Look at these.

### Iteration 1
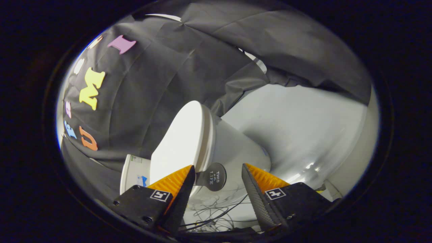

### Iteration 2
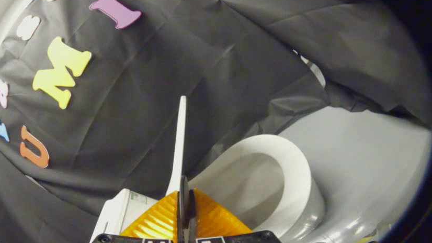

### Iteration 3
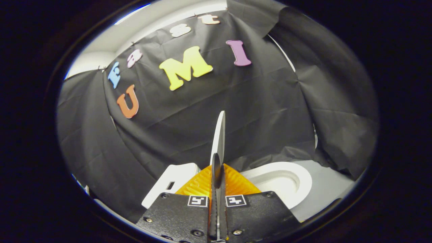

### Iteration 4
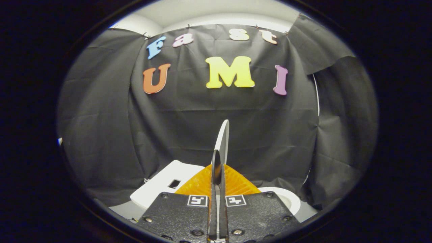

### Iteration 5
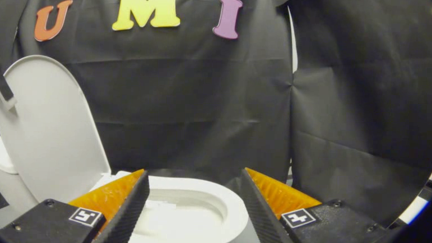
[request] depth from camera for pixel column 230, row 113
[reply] 1100mm.
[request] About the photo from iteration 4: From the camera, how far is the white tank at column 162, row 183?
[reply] 299mm.
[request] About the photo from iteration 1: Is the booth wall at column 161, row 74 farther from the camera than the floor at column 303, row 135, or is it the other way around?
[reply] The booth wall.
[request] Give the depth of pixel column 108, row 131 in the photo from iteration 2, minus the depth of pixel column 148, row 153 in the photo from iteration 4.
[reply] -231mm.
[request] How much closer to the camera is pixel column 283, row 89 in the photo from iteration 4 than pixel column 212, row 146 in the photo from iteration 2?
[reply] 302mm.
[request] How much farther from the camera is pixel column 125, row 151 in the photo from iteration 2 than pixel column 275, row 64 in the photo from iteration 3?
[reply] 192mm.
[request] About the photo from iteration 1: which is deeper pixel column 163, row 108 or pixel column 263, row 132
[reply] Pixel column 163, row 108.
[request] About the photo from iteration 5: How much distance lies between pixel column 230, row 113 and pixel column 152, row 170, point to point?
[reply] 679mm.
